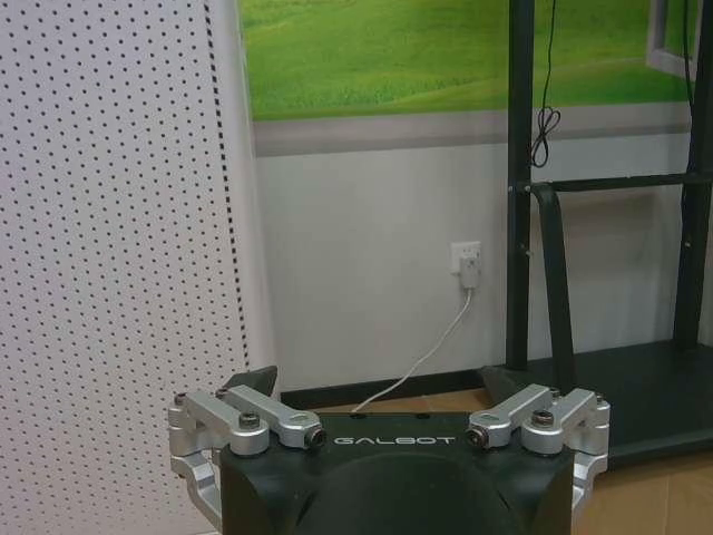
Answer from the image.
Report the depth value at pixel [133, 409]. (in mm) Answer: Approximately 623 mm.
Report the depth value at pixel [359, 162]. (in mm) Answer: Approximately 1115 mm.
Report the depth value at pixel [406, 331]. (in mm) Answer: Approximately 1224 mm.
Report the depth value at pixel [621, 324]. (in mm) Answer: Approximately 1316 mm.
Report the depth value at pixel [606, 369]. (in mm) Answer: Approximately 1161 mm.
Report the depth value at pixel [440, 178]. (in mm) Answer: Approximately 1152 mm.
